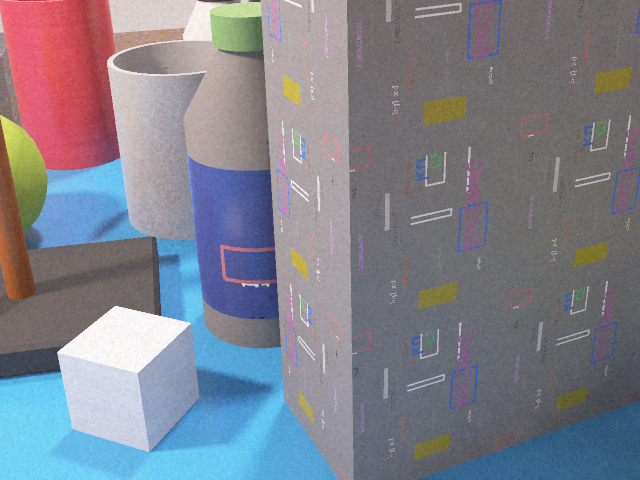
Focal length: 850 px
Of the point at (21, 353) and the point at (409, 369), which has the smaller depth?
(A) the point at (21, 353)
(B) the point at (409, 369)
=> (B) the point at (409, 369)
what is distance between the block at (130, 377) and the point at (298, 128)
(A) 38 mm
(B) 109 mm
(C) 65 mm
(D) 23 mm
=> (B) 109 mm
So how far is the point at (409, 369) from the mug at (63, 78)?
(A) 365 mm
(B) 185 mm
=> (A) 365 mm
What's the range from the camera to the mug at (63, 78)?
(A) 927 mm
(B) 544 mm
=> (B) 544 mm
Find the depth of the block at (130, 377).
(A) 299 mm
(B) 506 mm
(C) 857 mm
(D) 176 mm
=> (A) 299 mm
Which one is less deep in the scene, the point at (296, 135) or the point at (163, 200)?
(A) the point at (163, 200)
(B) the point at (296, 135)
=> (B) the point at (296, 135)
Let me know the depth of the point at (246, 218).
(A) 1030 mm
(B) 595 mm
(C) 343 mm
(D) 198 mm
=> (C) 343 mm
